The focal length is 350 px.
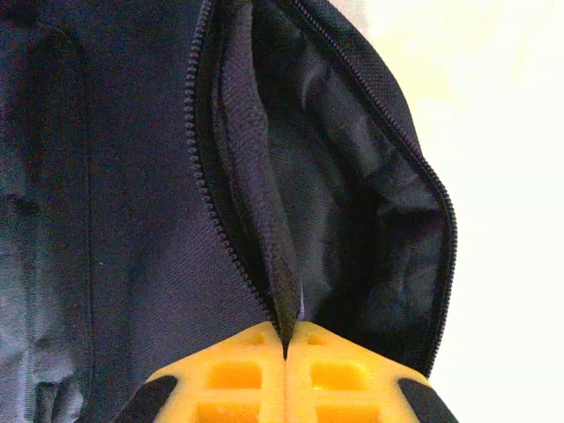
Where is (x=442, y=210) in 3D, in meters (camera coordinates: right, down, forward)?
(0.057, 0.000, 0.123)

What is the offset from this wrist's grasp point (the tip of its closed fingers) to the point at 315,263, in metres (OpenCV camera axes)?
(0.014, -0.006, 0.064)

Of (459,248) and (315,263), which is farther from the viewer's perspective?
(459,248)

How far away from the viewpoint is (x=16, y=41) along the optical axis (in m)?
0.178

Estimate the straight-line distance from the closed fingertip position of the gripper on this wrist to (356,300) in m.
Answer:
0.066

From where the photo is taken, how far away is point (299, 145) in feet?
0.509

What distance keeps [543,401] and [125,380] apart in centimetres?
23.7

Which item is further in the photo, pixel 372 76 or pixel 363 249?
pixel 363 249

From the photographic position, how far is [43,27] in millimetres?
180

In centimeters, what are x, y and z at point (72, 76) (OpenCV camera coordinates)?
(-11.2, -7.2, 18.4)

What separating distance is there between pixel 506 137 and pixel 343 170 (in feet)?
0.291

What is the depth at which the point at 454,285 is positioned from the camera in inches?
7.57

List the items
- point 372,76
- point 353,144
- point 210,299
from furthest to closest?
1. point 210,299
2. point 353,144
3. point 372,76

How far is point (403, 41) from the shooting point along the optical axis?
6.66 inches

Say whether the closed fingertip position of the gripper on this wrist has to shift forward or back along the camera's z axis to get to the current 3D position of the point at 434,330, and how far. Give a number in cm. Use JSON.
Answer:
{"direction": "forward", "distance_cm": 2.7}

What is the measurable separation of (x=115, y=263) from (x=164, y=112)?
87 millimetres

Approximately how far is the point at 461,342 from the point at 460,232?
0.067 meters

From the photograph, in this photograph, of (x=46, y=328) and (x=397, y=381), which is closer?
(x=397, y=381)

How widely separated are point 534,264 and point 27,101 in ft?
0.925

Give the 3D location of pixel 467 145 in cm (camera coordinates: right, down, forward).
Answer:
(9.4, -3.3, 17.5)

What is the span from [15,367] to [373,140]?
0.214 m

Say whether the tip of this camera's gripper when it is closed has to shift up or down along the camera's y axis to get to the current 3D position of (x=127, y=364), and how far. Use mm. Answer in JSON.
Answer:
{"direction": "down", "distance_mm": 53}

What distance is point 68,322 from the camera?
0.624 ft

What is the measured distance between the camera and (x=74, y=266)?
19.0 centimetres

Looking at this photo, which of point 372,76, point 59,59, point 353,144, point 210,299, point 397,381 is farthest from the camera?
point 59,59

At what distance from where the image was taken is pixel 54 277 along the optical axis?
0.188 meters

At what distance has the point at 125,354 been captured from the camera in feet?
0.612
